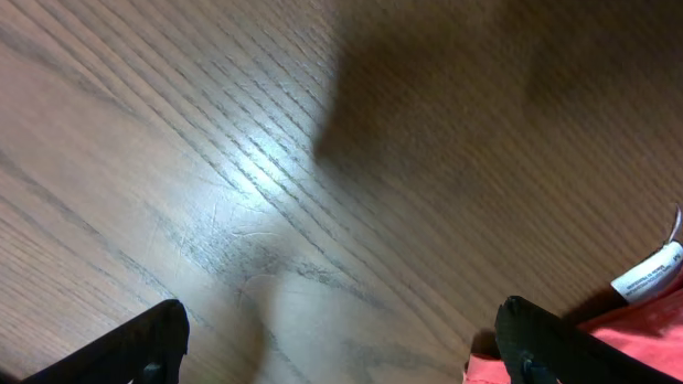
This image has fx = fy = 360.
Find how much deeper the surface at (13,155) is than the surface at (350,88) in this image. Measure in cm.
2.3 centimetres
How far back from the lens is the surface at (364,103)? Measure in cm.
14.4 centimetres
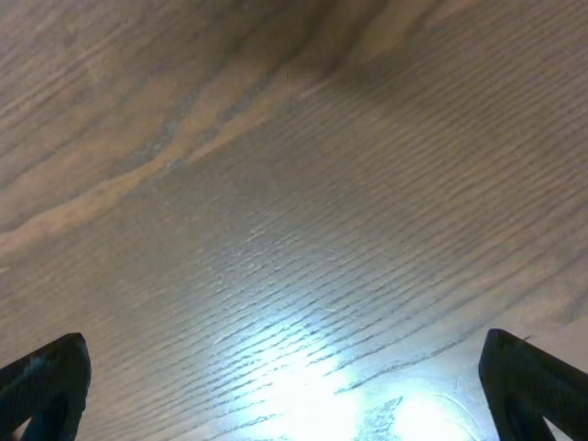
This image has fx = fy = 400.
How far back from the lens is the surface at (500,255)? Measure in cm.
22.2 centimetres
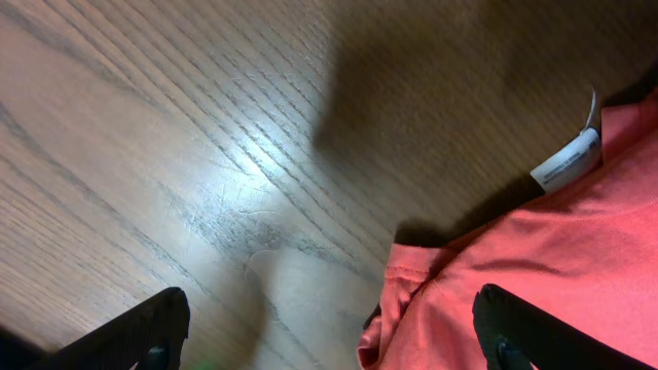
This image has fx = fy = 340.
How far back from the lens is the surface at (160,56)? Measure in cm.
15.0 centimetres
